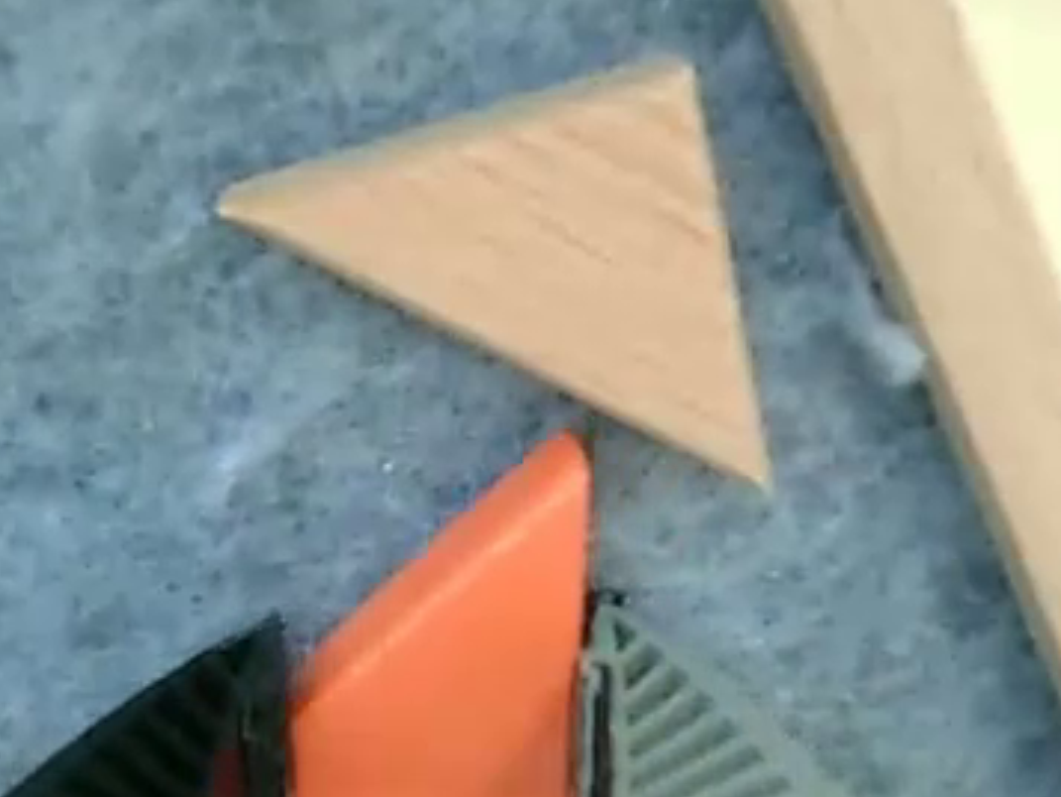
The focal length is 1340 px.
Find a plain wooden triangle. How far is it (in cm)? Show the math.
Position in the image: (548, 227)
Opposite edges: (489, 348), (630, 70)
Apparent span = √((630 − 489)² + (348 − 70)²) = 312 px
Actual span ≈ 2.1 cm
Distance from the camera = focal length × actual span ÷ apparent span = 1340 × 2.1 ÷ 312 = 9.0 cm
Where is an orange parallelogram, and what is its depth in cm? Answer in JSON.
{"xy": [435, 700], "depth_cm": 11.3}
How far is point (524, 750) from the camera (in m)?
0.116
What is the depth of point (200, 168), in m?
0.100
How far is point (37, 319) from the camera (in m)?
0.106
